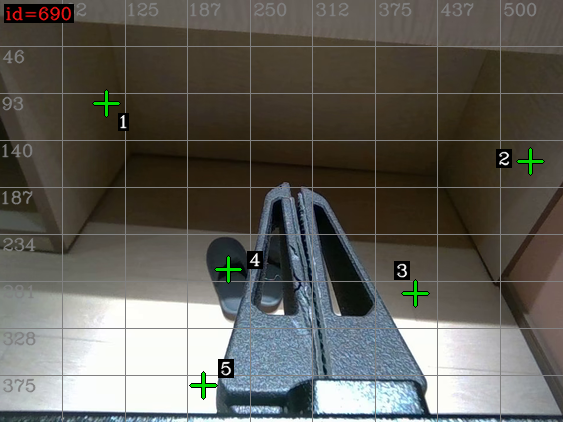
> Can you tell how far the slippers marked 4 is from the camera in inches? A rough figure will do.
About 38 in.
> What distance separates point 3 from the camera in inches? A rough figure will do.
About 39 in.
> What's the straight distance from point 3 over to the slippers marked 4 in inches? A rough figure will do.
About 19 in.
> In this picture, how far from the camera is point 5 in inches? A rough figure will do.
About 30 in.
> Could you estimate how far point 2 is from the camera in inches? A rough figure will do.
About 36 in.
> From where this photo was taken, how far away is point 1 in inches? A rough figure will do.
About 45 in.
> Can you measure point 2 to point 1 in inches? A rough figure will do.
About 46 in.
